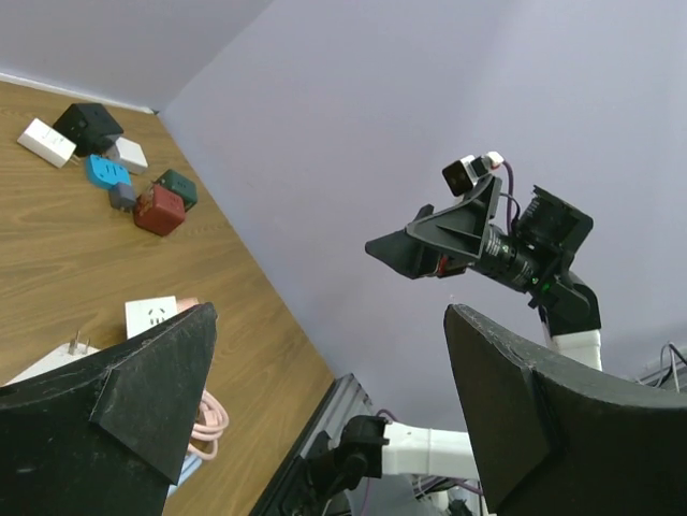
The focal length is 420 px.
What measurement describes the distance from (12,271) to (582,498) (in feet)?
1.870

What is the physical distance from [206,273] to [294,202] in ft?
0.875

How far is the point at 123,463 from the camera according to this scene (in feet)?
0.287

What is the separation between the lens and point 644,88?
2.395ft

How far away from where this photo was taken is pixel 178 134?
958 millimetres

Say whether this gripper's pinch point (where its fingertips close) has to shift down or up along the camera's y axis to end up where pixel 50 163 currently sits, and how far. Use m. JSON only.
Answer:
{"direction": "up", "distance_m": 0.159}

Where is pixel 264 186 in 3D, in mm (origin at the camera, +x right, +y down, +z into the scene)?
(-182, -172, 934)

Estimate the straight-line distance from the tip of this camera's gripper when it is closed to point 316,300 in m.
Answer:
0.807

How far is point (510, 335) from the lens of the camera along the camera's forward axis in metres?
0.108

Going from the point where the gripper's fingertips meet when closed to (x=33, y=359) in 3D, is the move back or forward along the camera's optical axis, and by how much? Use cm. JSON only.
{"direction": "forward", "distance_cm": 27.9}

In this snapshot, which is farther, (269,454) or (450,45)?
(450,45)

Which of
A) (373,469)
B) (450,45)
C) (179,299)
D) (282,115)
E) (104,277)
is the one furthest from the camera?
(282,115)

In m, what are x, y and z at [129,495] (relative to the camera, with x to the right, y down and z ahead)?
(-0.047, 0.050, 0.090)

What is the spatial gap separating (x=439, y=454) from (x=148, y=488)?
56.5 centimetres

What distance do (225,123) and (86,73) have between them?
0.277 m

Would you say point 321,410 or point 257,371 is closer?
point 257,371

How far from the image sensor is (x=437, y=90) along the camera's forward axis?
816mm

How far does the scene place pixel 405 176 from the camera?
2.827 ft

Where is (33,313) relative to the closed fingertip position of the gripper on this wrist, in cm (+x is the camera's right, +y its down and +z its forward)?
(-33.7, 3.8, 30.6)

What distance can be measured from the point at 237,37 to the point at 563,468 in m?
1.004

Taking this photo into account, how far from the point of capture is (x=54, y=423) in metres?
0.067

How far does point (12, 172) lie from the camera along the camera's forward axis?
1.748 feet

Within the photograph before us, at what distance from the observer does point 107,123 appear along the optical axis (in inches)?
25.93

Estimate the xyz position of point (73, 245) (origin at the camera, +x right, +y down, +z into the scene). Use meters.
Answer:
(-0.360, -0.024, 0.549)

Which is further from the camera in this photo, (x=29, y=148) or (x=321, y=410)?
(x=321, y=410)

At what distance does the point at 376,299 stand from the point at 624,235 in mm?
496

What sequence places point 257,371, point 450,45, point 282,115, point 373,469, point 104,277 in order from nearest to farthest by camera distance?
point 104,277 < point 373,469 < point 257,371 < point 450,45 < point 282,115
